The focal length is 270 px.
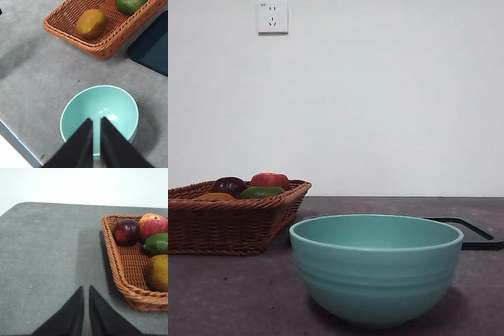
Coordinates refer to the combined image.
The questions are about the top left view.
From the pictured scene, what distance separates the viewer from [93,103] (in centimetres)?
45.3

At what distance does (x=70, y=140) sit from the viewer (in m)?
0.101

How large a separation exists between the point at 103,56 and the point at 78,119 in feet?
0.513

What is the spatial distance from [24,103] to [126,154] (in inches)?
18.74

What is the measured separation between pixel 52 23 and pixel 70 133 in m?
0.288

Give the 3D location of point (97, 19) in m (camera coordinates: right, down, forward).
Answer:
(0.028, -0.133, 0.557)

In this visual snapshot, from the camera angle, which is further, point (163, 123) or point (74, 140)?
point (163, 123)

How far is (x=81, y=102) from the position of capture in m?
0.445

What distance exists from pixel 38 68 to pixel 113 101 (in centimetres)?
22.2

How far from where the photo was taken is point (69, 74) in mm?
561

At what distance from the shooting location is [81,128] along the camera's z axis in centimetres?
11.3

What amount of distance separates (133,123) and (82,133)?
0.313 metres

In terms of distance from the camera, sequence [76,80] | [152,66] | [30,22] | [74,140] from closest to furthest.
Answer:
[74,140] < [152,66] < [76,80] < [30,22]

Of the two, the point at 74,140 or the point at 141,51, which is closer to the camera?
the point at 74,140

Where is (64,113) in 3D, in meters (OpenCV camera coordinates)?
(-0.030, 0.045, 0.423)

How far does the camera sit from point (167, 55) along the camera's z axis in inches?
20.17

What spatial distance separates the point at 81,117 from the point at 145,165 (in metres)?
0.363

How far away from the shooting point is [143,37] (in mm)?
560

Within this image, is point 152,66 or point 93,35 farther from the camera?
point 93,35

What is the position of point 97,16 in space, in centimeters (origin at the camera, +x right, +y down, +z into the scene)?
(2.9, -14.0, 56.0)

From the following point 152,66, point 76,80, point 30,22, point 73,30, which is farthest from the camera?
point 30,22

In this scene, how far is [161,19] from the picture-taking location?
0.578 metres

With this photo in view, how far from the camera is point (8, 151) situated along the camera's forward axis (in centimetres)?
49.1
